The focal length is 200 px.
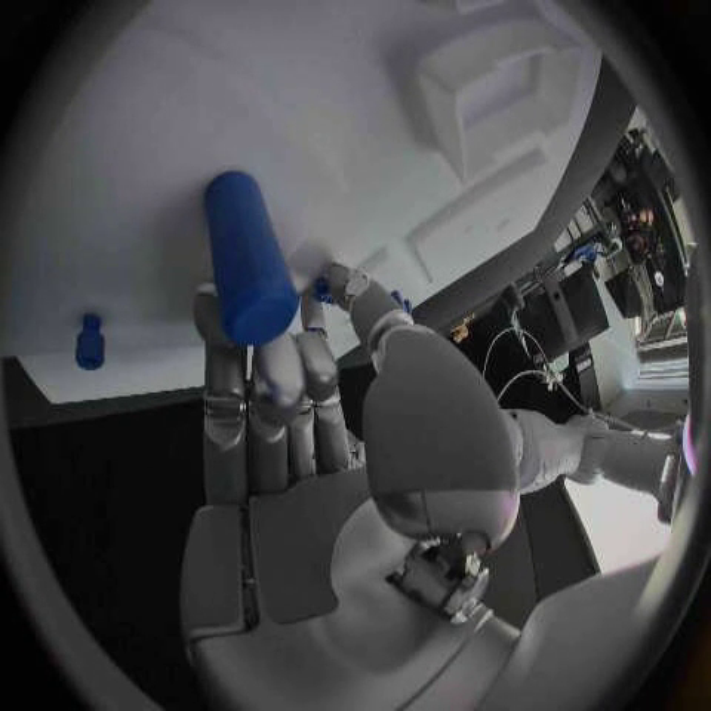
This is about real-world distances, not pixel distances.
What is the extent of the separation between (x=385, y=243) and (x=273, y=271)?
0.353 feet

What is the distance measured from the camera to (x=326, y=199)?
7.4cm

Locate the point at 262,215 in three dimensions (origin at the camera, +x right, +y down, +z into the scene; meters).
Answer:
(-0.021, -0.027, 0.042)

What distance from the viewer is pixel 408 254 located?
0.147 meters

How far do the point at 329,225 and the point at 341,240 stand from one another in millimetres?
16

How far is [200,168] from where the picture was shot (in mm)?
36

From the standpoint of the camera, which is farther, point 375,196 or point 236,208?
point 375,196

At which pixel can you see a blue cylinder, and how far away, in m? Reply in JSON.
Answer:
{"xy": [248, 277], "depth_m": 0.034}

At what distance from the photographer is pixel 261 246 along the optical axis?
0.121 feet

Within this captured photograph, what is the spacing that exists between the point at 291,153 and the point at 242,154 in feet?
0.051

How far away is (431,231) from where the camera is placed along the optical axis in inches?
4.84

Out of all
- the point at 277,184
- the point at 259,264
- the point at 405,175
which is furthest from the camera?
the point at 405,175

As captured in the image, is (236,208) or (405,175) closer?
(236,208)

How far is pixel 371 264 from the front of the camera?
0.139m

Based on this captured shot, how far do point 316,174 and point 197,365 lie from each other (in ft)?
0.540

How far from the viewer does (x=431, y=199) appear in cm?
10.1

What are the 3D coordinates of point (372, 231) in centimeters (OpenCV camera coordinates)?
(1.4, -5.8, 10.9)

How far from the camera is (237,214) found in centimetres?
3.9
